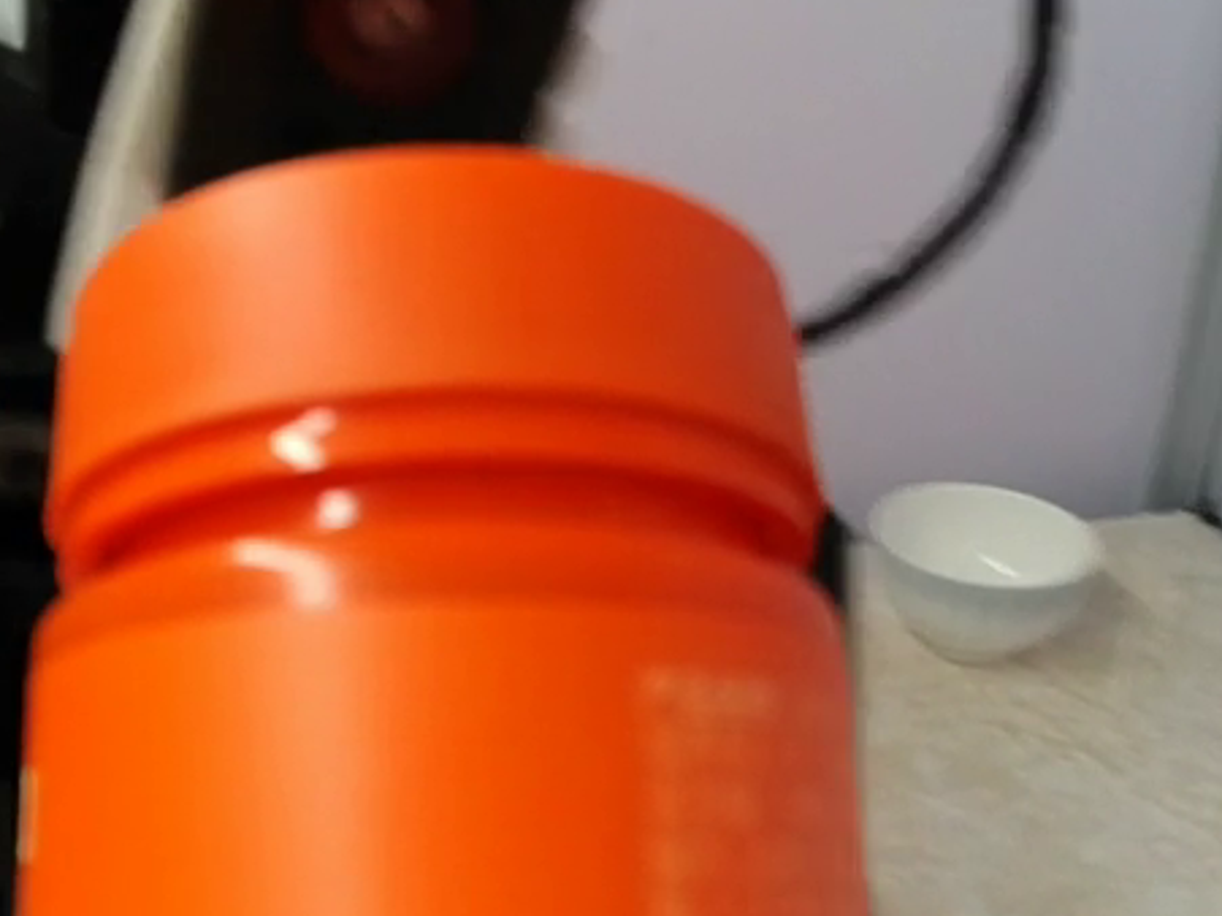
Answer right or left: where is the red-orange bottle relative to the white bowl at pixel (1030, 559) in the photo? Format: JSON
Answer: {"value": "left"}
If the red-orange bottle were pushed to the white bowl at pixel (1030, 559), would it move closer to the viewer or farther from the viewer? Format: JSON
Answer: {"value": "farther"}
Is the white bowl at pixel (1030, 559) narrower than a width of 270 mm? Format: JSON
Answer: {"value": true}
